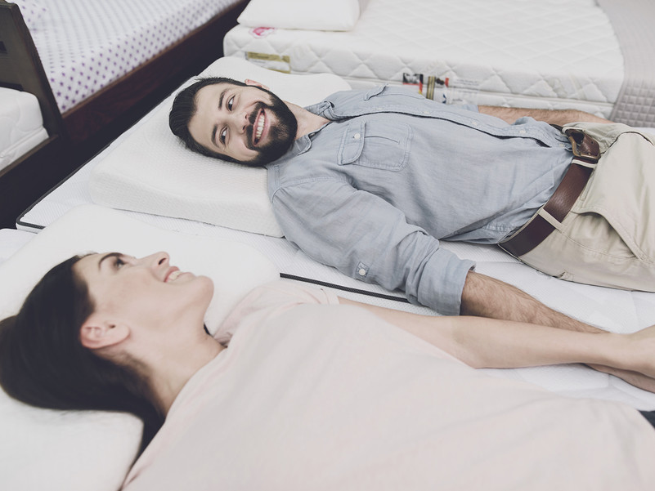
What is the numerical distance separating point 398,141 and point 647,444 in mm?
853

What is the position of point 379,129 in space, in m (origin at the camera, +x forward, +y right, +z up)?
(1.24, 0.14, 0.32)

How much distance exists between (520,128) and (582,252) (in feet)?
1.38

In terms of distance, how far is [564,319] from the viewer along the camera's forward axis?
0.98 meters

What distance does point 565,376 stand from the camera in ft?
3.01

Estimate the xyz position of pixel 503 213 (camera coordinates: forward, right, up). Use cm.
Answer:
(120, 47, 8)

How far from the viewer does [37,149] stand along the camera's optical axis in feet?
5.39

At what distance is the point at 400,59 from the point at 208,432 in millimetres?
1671

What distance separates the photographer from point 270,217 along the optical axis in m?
1.27

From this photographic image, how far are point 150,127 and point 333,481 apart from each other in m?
1.25

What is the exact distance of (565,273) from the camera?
1148 millimetres

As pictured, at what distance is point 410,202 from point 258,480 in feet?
2.65

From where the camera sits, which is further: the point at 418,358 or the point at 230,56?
the point at 230,56

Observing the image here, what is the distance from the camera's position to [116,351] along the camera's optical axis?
2.61 ft

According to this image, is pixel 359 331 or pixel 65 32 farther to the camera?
pixel 65 32

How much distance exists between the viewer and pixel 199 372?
31.2 inches

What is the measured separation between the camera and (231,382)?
757mm

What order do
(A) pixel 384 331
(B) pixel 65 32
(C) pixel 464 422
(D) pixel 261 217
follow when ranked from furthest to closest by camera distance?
(B) pixel 65 32, (D) pixel 261 217, (A) pixel 384 331, (C) pixel 464 422

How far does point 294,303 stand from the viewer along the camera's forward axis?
866mm

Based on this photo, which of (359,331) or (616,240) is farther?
(616,240)

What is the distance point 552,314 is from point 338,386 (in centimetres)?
57

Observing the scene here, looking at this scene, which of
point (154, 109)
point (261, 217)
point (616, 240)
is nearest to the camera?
point (616, 240)

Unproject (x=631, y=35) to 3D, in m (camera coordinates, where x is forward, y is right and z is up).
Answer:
(1.91, 1.30, 0.90)
